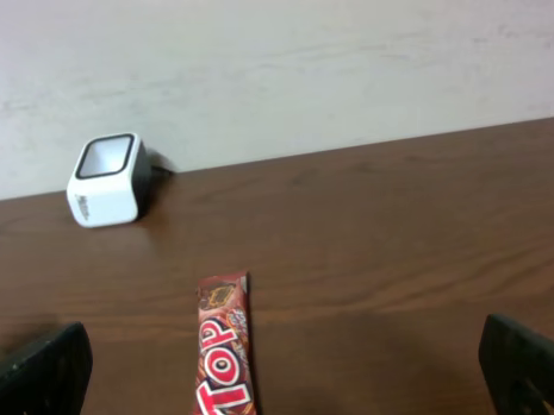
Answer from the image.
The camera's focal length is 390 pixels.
<question>If the gripper wants to steer clear of the white scanner, which way should it move laterally?</question>
<answer>right</answer>
<question>Is advancing the gripper 0.79 m too little to take its fingertips up to the white scanner?</question>
<answer>no</answer>
